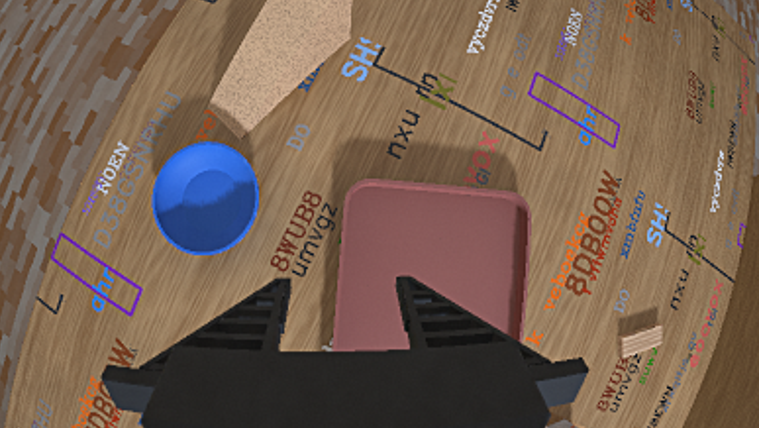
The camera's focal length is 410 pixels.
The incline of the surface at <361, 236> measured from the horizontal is 0 degrees.
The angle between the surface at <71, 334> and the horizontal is 0 degrees.
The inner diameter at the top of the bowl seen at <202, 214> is 8.1 centimetres.
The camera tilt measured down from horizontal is 82 degrees.
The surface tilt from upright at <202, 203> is 90 degrees.
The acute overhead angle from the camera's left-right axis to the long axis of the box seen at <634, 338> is 7 degrees.
